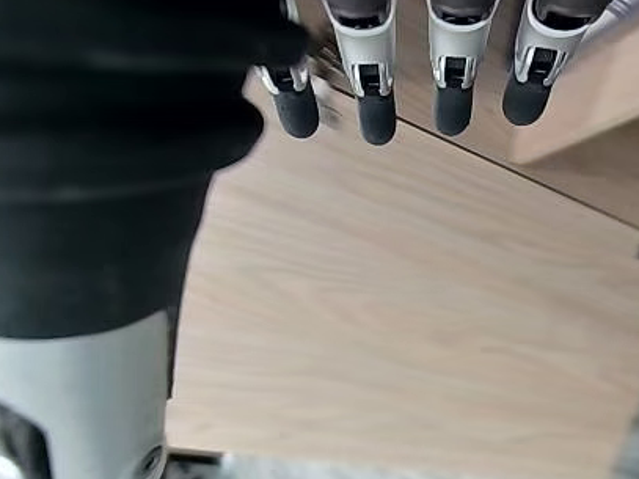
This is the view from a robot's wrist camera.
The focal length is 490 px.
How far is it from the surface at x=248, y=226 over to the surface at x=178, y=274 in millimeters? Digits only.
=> 455
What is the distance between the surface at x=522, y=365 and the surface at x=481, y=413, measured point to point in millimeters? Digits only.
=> 96
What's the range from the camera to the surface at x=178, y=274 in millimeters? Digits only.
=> 92
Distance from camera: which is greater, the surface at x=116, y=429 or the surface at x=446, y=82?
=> surface at x=446, y=82
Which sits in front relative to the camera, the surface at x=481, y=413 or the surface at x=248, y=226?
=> surface at x=248, y=226
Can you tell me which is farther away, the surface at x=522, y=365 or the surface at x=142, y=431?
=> surface at x=522, y=365
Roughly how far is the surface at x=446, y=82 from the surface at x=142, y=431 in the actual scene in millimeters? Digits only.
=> 129
